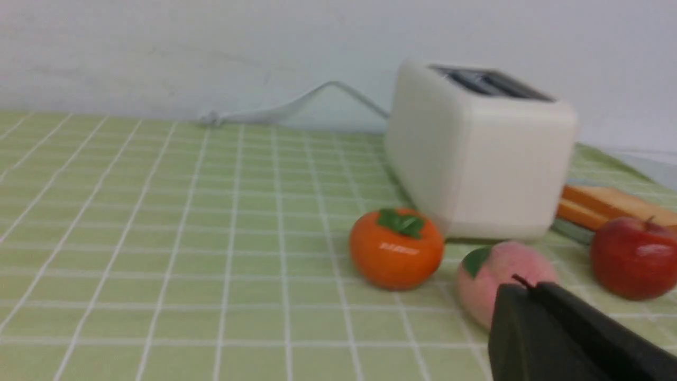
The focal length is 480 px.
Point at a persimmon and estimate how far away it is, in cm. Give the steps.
Pixel: (395, 237)
Edges: (350, 249), (443, 249)
Size in the image = 443 - 350 = 93 px
Real size ~ 7.9 cm
Distance from the camera = focal length * real size / size in the image = 480 * 7.9 / 93 = 40.8 cm
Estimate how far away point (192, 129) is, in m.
0.70
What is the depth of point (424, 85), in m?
0.52
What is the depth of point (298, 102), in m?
0.80
